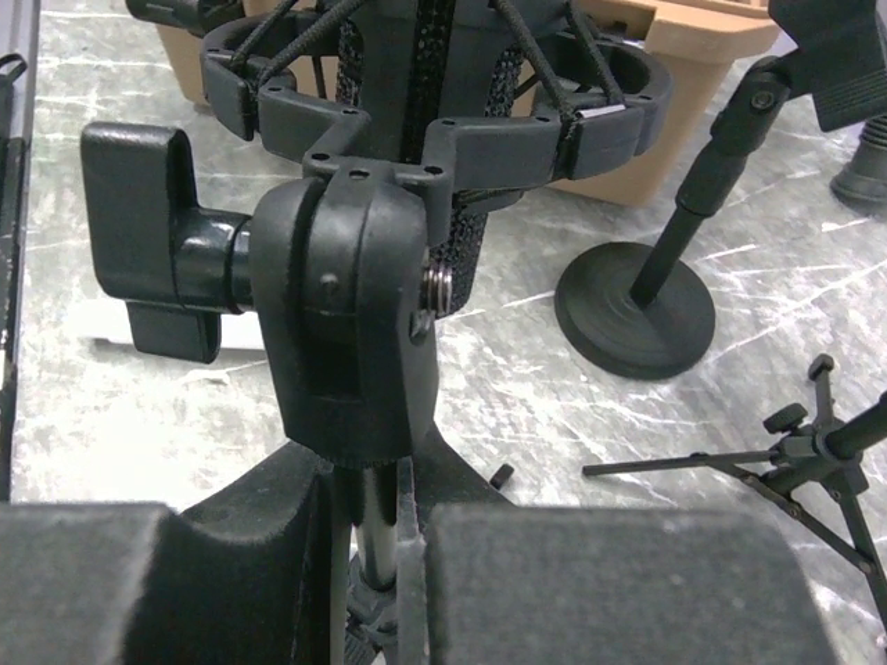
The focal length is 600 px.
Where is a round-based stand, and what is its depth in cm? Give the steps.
Position in the image: (640, 342)
Opposite edges: (561, 277), (707, 347)
Span in pixels = sqrt((707 - 561)^2 + (347 - 277)^2) = 162 px
Physical span: about 10.8 cm
Distance from the camera = focal length * physical span / span in pixels = 600 * 10.8 / 162 = 40.0 cm
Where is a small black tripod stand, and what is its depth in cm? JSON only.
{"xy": [815, 456], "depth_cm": 29.9}
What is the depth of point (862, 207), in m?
0.49
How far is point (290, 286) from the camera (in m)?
0.07
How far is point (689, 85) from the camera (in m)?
0.36
